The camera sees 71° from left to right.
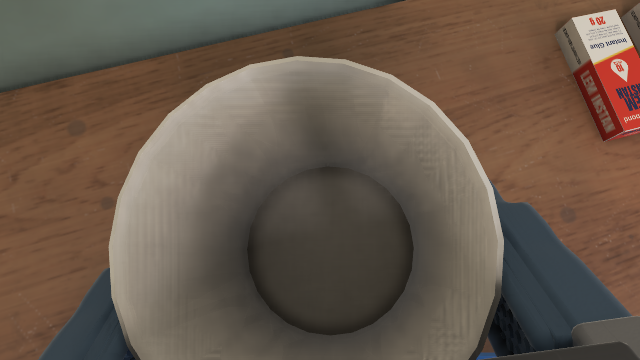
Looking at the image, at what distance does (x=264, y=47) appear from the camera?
336mm

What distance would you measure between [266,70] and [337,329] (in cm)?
10.9

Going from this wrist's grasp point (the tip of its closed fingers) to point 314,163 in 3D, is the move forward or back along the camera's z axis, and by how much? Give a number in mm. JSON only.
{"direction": "forward", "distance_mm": 24}

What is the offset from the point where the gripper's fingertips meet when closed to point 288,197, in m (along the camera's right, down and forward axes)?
(-0.012, -0.008, 0.030)

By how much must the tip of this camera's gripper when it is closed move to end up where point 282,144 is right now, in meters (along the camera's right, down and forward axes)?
(-0.012, -0.027, -0.004)

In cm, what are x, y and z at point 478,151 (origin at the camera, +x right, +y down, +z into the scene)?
(11.7, -2.1, 33.2)

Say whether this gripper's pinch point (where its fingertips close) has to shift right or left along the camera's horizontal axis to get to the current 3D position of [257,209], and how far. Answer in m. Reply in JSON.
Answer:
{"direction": "left", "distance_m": 0.025}

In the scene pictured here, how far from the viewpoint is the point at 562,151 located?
0.340 meters

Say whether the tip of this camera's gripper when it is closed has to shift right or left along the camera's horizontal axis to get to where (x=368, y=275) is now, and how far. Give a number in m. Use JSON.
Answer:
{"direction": "right", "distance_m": 0.019}

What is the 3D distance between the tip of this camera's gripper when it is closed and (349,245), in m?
0.029

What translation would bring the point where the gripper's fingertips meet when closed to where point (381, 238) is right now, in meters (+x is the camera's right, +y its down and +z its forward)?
(0.025, 0.008, 0.023)

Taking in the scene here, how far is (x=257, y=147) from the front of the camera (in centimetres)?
14.3

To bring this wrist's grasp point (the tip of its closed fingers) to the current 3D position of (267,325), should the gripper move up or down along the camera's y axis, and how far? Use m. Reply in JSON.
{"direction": "down", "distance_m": 0.036}

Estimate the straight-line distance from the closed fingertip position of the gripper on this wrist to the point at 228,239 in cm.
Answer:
3.4

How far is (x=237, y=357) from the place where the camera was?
0.408ft

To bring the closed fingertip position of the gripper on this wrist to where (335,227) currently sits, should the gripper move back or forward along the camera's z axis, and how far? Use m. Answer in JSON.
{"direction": "forward", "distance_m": 0.026}

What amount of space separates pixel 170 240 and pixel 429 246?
3.18 inches

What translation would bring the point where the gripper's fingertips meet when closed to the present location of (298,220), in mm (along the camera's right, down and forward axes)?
(-8, 1, 28)

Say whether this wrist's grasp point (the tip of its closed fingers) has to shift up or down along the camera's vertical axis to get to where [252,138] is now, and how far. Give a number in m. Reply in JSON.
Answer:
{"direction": "up", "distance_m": 0.028}

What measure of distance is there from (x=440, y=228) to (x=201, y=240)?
73mm
